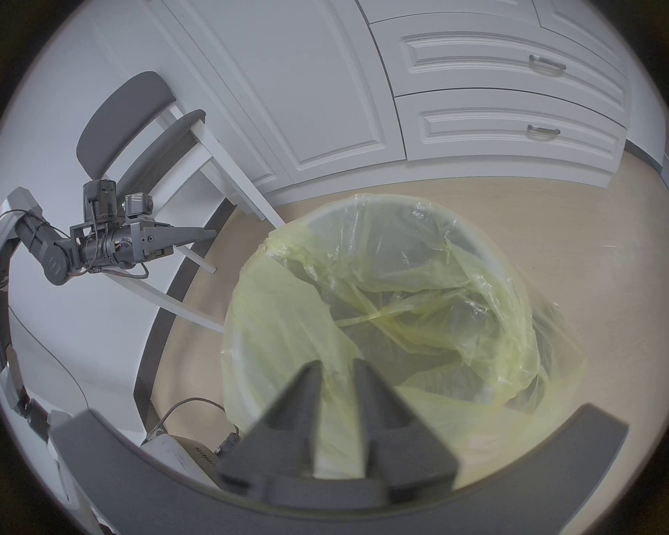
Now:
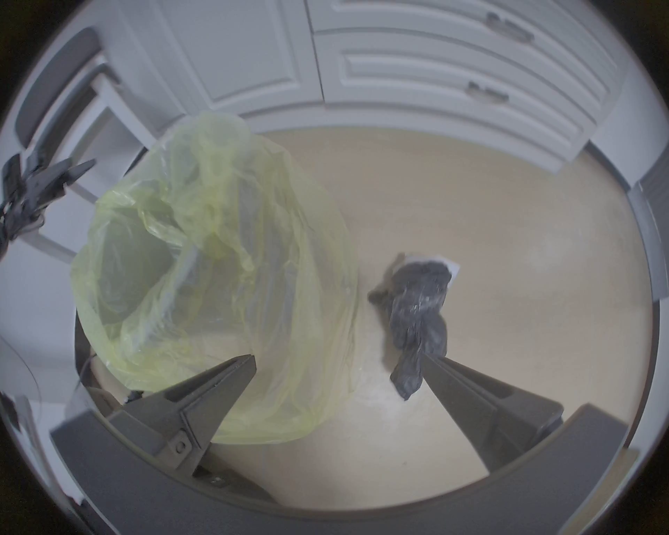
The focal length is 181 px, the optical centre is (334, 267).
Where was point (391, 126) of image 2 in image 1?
[467, 177]
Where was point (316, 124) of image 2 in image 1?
[399, 181]
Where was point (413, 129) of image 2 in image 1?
[486, 176]
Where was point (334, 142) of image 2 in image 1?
[421, 197]
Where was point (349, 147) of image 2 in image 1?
[436, 201]
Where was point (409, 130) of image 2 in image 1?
[482, 178]
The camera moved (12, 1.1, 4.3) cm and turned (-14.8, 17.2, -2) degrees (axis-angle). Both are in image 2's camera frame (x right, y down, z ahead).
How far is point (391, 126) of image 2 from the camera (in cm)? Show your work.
In image 1: (467, 177)
Lens distortion: too large to triangulate
Depth by eye: about 41.2 cm
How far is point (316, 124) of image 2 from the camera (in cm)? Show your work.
In image 1: (399, 181)
Lens distortion: too large to triangulate
Depth by eye: about 44.1 cm
